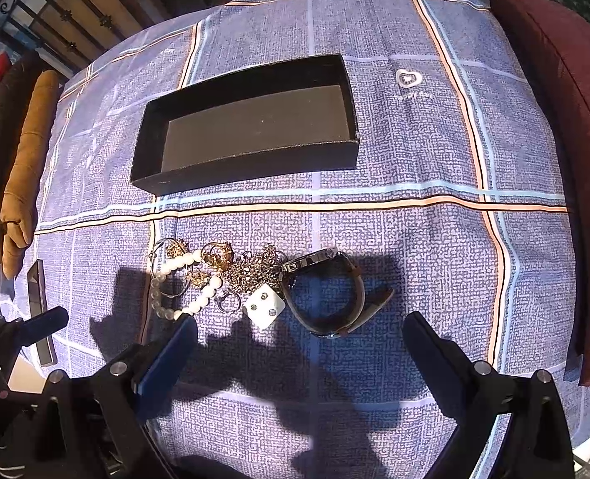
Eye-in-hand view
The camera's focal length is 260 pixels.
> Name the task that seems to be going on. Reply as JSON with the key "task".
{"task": "picking up jewelry and accessories, probably to put them in the box"}
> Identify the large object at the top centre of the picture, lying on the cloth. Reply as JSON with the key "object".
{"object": "empty black rectangular box"}
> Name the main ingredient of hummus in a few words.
Chickpeas
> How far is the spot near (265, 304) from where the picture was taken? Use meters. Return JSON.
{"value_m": 0.192}
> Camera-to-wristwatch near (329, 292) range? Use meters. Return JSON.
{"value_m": 0.188}
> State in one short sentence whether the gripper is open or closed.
The gripper is open.
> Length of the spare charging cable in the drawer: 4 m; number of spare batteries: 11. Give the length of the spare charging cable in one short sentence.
The spare charging cable is 4 m long.
